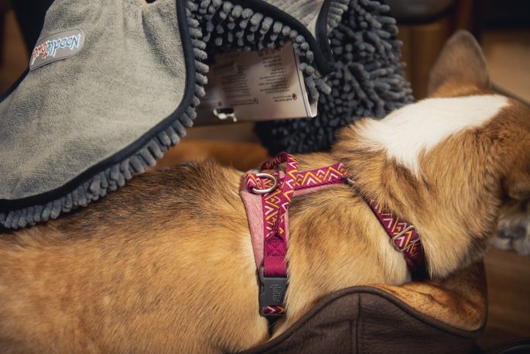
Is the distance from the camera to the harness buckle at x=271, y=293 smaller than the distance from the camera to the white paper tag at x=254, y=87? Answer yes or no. yes
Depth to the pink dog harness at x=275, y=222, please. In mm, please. 738 mm or so.
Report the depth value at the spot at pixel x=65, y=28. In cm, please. Approximately 76.5 cm.
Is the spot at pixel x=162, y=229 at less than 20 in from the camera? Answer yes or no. no
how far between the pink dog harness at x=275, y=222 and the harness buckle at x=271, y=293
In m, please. Somewhere around 0.075 m.
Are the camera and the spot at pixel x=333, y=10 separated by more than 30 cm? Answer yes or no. yes
